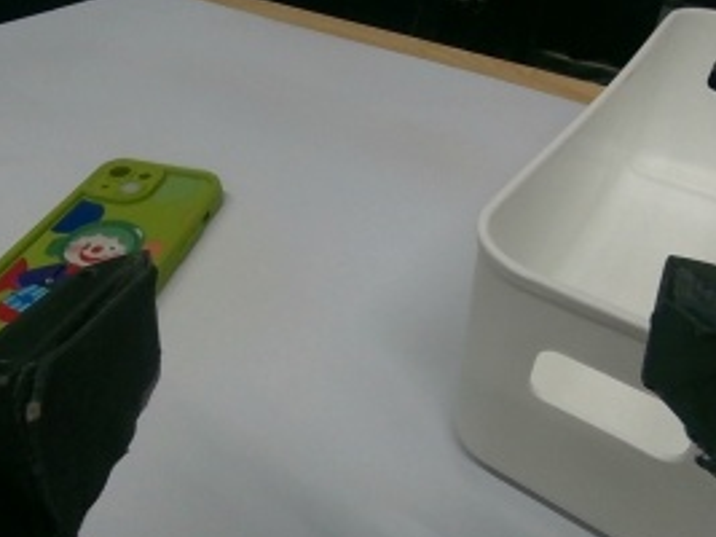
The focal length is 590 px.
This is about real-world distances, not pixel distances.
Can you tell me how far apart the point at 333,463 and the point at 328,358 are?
48 millimetres

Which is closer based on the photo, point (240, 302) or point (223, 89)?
point (240, 302)

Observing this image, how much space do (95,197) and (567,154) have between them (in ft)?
0.782

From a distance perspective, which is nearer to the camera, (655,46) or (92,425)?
(92,425)

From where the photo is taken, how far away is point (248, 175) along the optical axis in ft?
1.153

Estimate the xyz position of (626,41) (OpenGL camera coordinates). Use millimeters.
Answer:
(927, 785, -2009)

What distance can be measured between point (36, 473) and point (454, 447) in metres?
0.175

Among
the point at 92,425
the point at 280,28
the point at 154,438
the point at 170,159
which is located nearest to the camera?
the point at 92,425

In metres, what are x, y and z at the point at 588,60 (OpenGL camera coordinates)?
(0.845, 0.763, -2.129)

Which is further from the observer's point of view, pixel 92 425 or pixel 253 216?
pixel 253 216

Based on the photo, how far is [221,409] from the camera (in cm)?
22.6

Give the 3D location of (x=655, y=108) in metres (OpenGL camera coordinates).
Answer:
(0.177, 0.095, -0.346)

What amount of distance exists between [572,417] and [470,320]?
1.50 inches

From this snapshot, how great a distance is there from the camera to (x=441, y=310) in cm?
26.9

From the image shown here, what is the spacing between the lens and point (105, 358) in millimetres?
73

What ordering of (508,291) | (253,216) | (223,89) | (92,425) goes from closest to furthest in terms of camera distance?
(92,425), (508,291), (253,216), (223,89)

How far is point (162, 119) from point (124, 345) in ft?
1.193

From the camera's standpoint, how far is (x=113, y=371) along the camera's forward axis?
0.247 feet

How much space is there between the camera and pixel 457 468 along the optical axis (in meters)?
0.210

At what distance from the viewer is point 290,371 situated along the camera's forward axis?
0.240m

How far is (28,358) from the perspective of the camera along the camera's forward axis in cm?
6.2

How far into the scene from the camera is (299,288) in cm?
27.7

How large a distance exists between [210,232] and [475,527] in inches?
7.67
